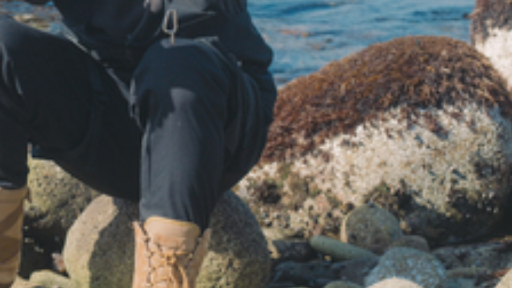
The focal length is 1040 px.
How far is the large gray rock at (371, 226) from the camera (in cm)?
593.0
